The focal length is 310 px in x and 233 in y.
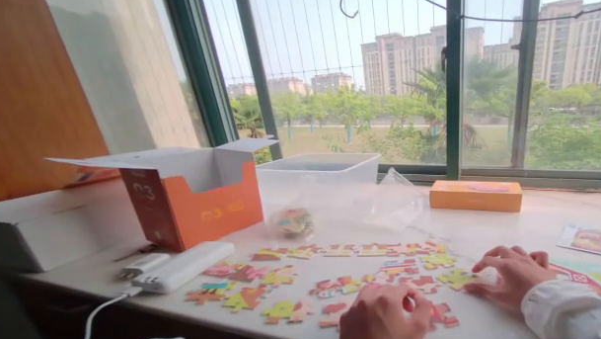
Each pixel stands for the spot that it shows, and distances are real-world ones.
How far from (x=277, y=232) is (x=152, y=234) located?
0.803 ft

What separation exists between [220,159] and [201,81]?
62.6 centimetres

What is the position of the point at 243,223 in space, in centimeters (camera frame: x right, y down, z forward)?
(-12.4, 17.2, 81.1)

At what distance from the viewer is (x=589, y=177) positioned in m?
0.725

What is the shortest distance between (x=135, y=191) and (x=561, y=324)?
0.751 meters

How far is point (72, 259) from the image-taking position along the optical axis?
0.766 meters

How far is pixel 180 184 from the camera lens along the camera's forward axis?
676 millimetres

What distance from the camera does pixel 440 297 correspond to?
15.35 inches

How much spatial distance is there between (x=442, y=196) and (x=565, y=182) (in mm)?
423

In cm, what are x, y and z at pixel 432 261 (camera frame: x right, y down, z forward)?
(22.1, 20.9, 49.0)

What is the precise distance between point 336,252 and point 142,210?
1.337 feet

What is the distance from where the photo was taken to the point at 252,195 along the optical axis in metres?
0.811

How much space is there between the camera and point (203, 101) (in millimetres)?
1344

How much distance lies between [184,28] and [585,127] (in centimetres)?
587.0

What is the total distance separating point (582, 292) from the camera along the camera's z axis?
0.849 feet

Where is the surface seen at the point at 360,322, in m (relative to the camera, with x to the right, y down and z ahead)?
(0.063, 0.218, 0.323)

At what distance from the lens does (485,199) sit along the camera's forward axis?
0.664 metres

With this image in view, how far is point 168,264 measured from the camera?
63.4 centimetres
